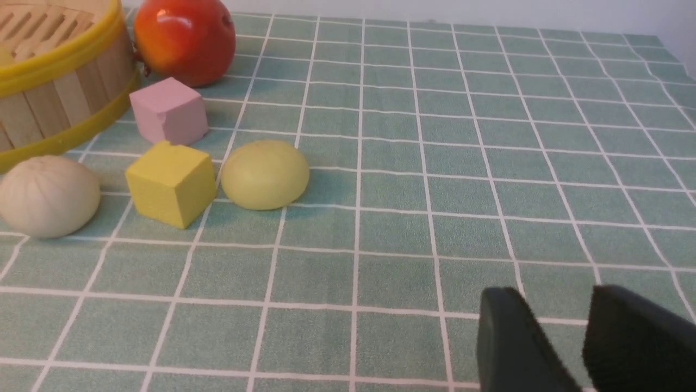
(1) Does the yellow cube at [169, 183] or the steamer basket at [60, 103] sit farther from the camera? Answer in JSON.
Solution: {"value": "steamer basket"}
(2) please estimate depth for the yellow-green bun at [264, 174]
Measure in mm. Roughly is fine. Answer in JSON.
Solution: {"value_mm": 302}
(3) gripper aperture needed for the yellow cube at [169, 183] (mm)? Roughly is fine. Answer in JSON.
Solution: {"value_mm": 55}
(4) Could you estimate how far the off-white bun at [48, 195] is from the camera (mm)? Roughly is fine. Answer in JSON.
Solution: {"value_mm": 275}
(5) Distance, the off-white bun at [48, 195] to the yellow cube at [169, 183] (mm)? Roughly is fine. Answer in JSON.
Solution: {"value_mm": 65}
